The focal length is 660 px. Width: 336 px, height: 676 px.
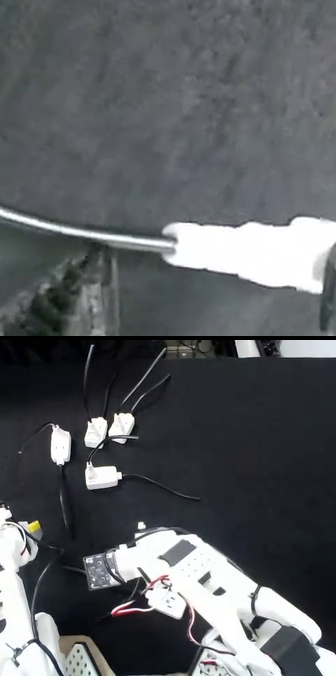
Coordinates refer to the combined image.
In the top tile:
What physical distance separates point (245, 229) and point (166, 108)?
0.103 ft

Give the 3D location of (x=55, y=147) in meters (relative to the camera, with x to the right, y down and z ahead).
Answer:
(-0.020, -0.004, 0.120)

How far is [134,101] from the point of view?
122mm

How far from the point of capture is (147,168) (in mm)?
127

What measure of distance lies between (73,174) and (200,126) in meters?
0.026

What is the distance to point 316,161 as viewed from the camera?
0.458 ft

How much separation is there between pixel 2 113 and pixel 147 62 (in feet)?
0.090

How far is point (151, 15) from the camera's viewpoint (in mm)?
118

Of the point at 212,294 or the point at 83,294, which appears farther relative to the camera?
the point at 212,294

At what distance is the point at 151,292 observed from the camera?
0.446ft

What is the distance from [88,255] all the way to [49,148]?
22 mm

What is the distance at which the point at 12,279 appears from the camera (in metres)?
0.125

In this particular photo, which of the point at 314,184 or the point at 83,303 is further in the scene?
the point at 314,184

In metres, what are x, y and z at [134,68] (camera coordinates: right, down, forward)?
(-0.006, -0.018, 0.120)

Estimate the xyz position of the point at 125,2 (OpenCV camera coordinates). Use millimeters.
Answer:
(-7, -29, 116)

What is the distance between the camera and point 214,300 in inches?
5.59

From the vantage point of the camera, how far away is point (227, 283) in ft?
0.465

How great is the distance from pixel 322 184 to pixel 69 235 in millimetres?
55

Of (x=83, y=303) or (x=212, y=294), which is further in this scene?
(x=212, y=294)

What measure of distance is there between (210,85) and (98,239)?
0.118 feet

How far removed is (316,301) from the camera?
15.1cm
